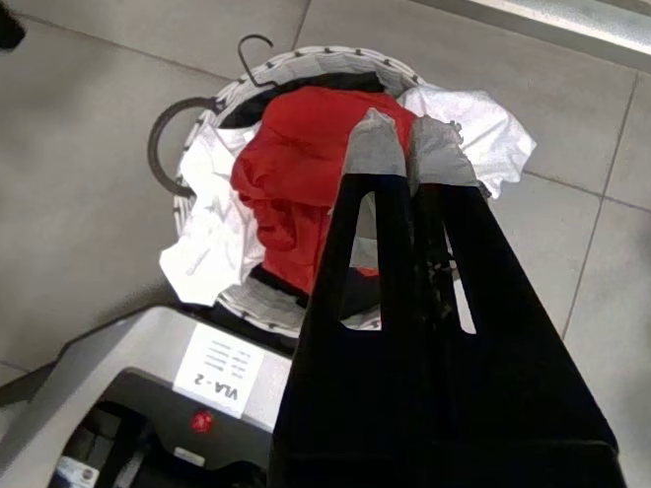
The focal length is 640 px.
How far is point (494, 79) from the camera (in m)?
1.13
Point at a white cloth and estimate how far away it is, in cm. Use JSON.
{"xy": [496, 144], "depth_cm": 76.5}
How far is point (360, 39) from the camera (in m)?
1.15
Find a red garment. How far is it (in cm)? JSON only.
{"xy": [286, 174], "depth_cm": 70.1}
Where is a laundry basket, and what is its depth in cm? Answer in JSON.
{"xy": [251, 299], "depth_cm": 80.2}
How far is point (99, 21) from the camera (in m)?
1.18
